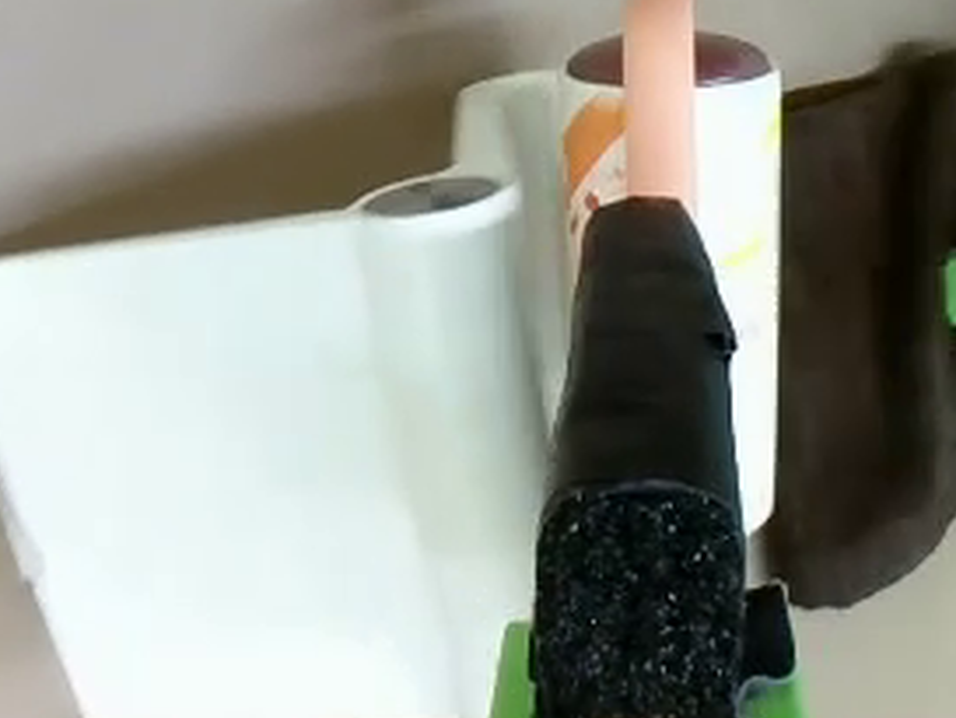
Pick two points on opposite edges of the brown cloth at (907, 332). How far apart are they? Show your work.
Real span ≈ 18.0 cm
Edges: (895, 580), (921, 45)
Apparent span = √((921 - 895)² + (580 - 45)²) = 536 px
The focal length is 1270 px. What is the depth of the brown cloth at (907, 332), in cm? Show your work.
Distance = focal length × real span / apparent span = 1270 × 18.0 / 536 = 42.6 cm
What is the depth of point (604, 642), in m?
0.11
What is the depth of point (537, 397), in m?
0.20
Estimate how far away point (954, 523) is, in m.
0.47
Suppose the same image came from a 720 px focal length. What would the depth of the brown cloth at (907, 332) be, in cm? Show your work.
Distance = focal length × real span / apparent span = 720 × 18.0 / 536 = 24.2 cm
